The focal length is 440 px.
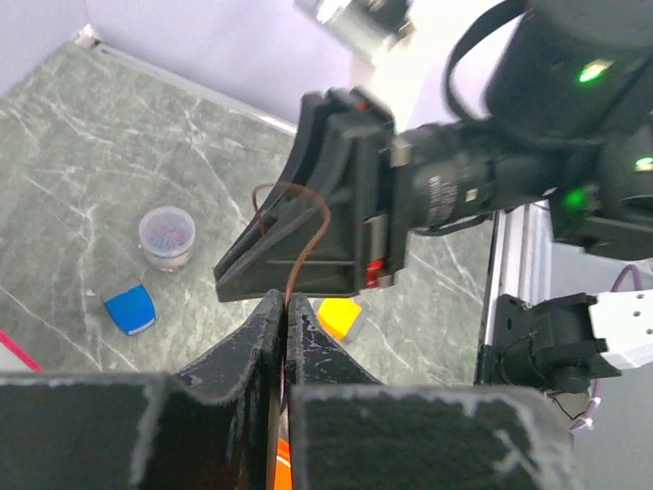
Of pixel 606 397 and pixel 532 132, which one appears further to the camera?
pixel 606 397

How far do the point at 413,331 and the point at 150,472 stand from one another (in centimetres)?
54.2

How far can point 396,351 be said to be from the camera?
0.53 meters

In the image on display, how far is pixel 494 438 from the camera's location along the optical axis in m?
0.03

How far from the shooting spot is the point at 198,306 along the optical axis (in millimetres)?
494

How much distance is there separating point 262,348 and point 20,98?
65.9cm

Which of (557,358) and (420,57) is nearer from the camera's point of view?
(420,57)

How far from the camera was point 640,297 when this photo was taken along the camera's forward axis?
409mm

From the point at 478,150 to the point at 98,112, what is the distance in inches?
21.62

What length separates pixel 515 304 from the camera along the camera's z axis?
0.60 meters

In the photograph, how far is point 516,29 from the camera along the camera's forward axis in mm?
201

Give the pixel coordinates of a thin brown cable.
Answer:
[328, 219]

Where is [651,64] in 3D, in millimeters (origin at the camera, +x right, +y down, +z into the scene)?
(135, -75, 189)

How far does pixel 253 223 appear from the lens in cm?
25.4

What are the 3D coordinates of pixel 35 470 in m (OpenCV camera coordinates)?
(-0.020, 0.015, 0.029)

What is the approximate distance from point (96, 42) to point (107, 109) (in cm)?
16.1

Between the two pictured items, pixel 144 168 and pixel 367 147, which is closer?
pixel 367 147

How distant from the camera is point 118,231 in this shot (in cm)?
51.3
